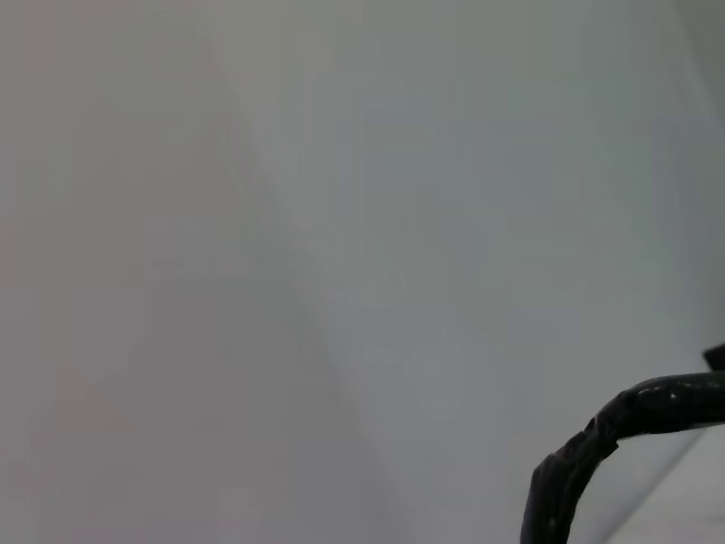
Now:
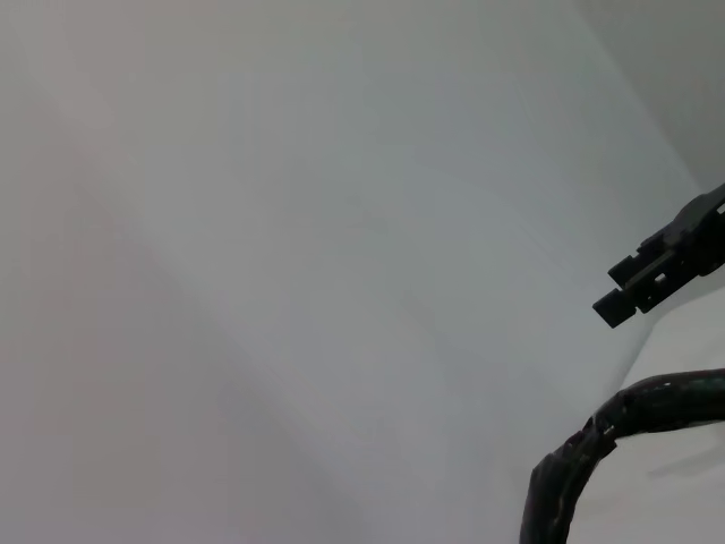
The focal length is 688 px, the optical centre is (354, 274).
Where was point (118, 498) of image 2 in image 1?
[198, 435]
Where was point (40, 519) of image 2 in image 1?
[127, 434]
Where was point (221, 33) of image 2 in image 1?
[380, 33]
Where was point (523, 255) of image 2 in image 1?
[605, 318]
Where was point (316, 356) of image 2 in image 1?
[396, 357]
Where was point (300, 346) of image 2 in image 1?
[384, 344]
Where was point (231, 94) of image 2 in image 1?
[376, 92]
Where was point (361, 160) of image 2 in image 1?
[477, 185]
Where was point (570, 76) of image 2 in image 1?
[686, 158]
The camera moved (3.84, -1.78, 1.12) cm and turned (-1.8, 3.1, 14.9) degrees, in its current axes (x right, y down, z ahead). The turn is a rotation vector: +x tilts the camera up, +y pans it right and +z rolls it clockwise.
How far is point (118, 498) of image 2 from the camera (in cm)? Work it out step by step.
Same point in image 1: (198, 435)
Lens distortion: small
With the camera's turn undone = (198, 435) rotated by (1.8, -3.1, -14.9) degrees = (204, 454)
Parallax in x = 204 - 118 = 86 px
Pixels from centre = 204 - 354 = -150 px
Depth = (focal length · move right - pixels from centre · move ahead) / parallax = (688 · 3.84 - (-150) · 1.12) / 86 = (2641.92 - (-168)) / 86 = 2809.92 / 86 = 32.7 cm
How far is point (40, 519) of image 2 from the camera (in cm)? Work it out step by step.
Same point in image 1: (127, 434)
Lens distortion: small
With the camera's turn undone = (127, 434) rotated by (1.8, -3.1, -14.9) degrees = (134, 472)
Parallax in x = 134 - 40 = 94 px
Pixels from centre = 134 - 354 = -220 px
Depth = (focal length · move right - pixels from centre · move ahead) / parallax = (688 · 3.84 - (-220) · 1.12) / 94 = (2641.92 - (-246.4)) / 94 = 2888.32 / 94 = 30.7 cm
